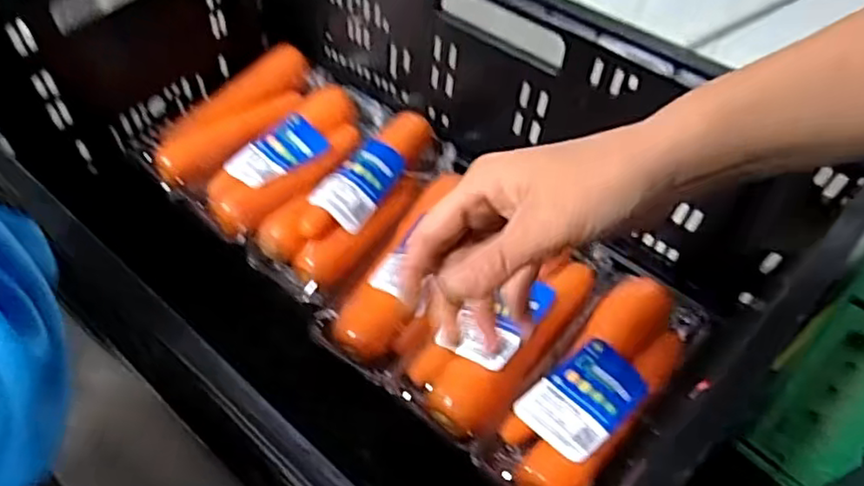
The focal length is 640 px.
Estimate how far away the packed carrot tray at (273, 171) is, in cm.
66.5
